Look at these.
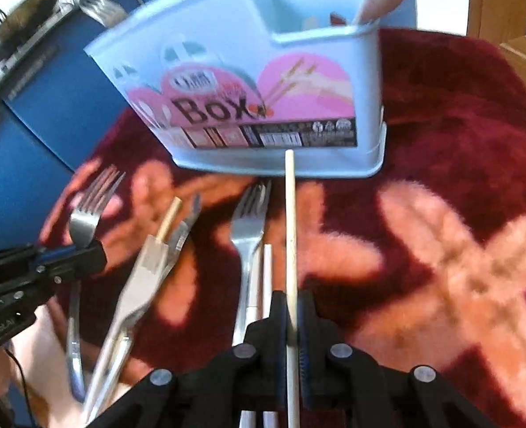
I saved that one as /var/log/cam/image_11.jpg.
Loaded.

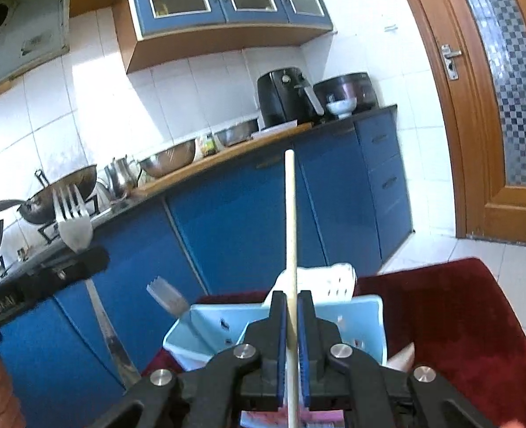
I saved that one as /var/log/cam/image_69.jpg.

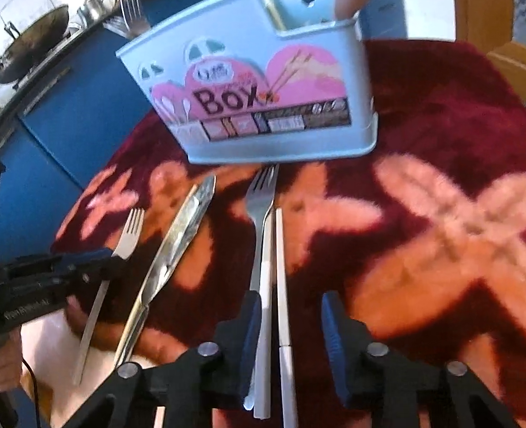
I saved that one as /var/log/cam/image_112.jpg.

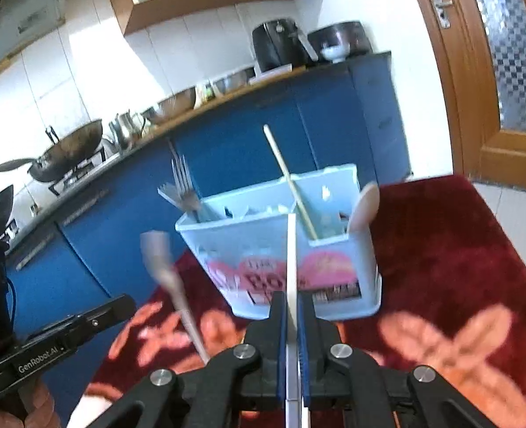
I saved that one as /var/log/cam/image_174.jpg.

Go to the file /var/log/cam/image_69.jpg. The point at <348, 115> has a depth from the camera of 112cm.
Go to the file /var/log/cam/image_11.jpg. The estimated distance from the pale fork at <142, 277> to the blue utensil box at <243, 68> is 15cm.
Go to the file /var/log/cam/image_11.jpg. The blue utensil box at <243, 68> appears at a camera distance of 13cm.
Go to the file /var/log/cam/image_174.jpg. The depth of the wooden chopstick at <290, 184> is 27cm.
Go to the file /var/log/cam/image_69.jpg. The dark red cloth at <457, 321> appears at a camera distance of 26cm.
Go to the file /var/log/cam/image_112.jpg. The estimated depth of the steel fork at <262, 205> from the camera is 19cm.
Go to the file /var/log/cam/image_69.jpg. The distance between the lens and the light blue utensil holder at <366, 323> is 19cm.
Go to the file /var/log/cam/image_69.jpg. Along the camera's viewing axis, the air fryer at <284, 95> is 110cm out.
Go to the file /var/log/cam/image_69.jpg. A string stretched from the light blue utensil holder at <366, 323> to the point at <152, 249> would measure 59cm.
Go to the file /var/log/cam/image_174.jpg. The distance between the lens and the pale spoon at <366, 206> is 18cm.
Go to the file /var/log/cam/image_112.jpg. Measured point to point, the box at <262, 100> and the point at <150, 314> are 17cm apart.
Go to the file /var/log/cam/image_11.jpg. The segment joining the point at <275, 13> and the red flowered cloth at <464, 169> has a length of 17cm.
